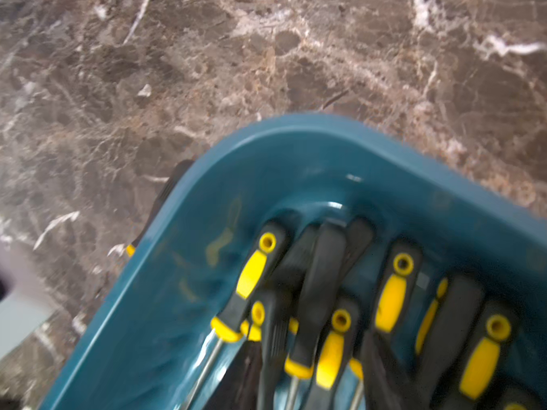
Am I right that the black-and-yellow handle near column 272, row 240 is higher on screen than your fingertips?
yes

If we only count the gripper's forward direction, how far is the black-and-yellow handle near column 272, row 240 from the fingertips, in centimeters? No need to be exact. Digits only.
5

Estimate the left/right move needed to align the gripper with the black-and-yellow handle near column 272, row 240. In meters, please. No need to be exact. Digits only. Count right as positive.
-0.02

